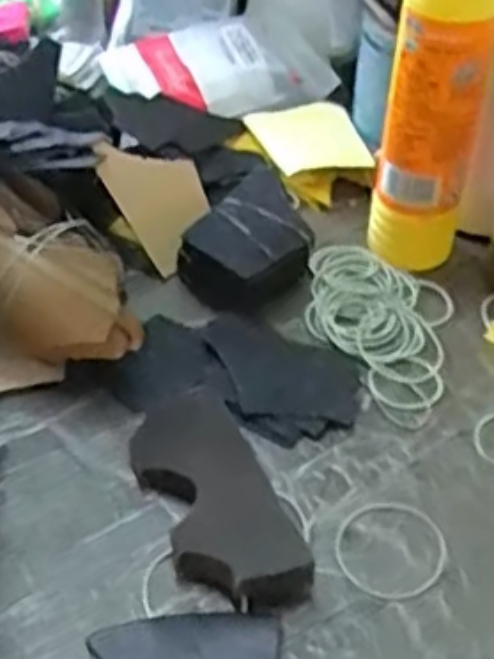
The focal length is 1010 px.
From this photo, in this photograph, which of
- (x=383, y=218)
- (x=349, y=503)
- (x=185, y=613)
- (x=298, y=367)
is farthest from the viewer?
(x=383, y=218)

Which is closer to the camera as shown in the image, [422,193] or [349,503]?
[349,503]

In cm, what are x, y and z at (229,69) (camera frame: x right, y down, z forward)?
(-1.4, -19.7, 76.8)

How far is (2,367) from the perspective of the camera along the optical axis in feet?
1.863

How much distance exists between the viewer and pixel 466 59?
1.828 ft

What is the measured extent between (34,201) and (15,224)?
33mm

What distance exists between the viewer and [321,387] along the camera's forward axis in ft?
1.872

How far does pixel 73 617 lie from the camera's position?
0.465 meters

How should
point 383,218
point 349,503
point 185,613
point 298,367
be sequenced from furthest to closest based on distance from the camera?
point 383,218
point 298,367
point 349,503
point 185,613

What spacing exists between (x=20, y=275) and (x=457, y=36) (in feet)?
0.871

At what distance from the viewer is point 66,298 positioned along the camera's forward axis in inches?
21.08

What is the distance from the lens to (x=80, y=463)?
1.753 feet

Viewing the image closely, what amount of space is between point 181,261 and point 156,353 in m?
0.070

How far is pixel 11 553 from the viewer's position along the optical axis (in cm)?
49.0

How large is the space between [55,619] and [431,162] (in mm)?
333

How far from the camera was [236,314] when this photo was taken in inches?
24.53

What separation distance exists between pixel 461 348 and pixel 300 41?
307 mm

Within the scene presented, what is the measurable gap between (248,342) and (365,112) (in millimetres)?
242

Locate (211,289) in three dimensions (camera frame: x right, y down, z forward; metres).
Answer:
(-0.023, -0.026, 0.645)

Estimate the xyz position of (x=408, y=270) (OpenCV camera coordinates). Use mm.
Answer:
(103, -38, 656)

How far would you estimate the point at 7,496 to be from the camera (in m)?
0.516

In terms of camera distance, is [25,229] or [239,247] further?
[239,247]

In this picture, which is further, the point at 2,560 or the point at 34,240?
the point at 34,240
